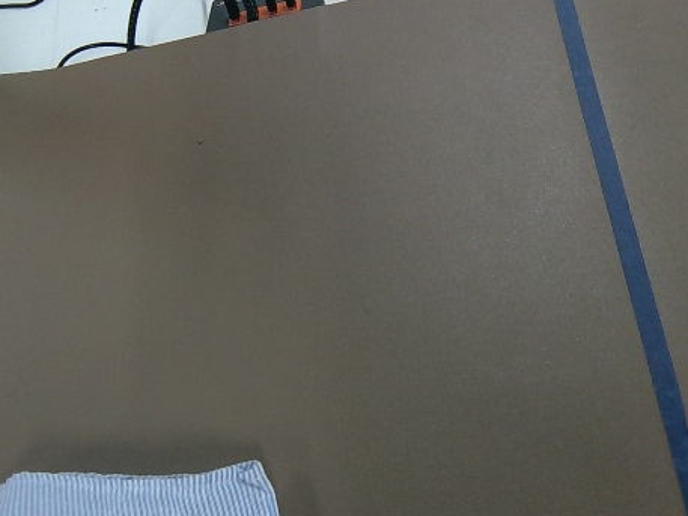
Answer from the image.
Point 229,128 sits 0.405 metres from the camera.
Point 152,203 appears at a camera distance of 0.396 metres.
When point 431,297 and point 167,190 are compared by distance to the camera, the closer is point 431,297.
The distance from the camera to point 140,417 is 0.350 metres.
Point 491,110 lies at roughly 0.376 metres from the camera.
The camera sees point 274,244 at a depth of 0.371 metres.
